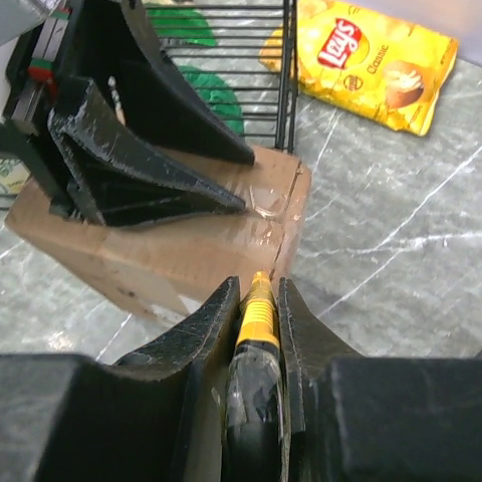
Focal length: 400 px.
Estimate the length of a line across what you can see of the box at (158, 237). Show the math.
Physical size ≈ 16.5 cm
Edges: (55, 259), (304, 207)
Size in pixels = √((304 - 55)² + (259 - 207)²) = 254 px
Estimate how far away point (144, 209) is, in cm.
21.7
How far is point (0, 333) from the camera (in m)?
0.449
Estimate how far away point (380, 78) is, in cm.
50.5
